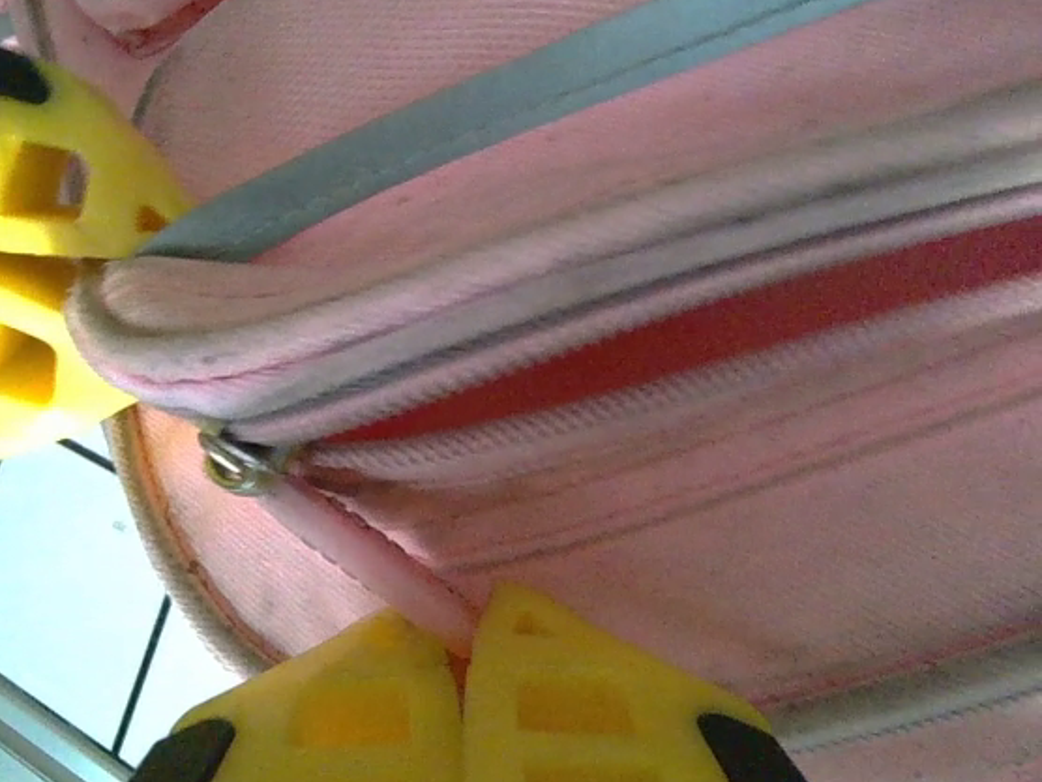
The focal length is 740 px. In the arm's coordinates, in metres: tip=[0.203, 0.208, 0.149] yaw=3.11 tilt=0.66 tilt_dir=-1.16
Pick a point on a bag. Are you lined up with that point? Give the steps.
Bag: pixel (602, 278)
Where the gripper would land if lowered straight down: (601, 530)
Error right in the image ≈ 0.021 m
Error up in the image ≈ 0.041 m
Image right, in the arm's axes = (cos(yaw), sin(yaw)) = (cos(3.11), sin(3.11)) = (-1.000, 0.032)
Image up, in the arm's axes = (-sin(yaw), cos(yaw)) = (-0.032, -1.000)
Move = error right * image right + error up * image up = 0.021 * (-1.000, 0.032) + 0.041 * (-0.032, -1.000) = (-0.022, -0.040) m
Target = tip + move = (0.203, 0.208) + (-0.022, -0.040) = (0.181, 0.168) m
Length of the move = sqrt((-0.022)^2 + (-0.040)^2) = 0.046 m
Lined up (within 0.02 m)? 0.046 >= 0.02, so no
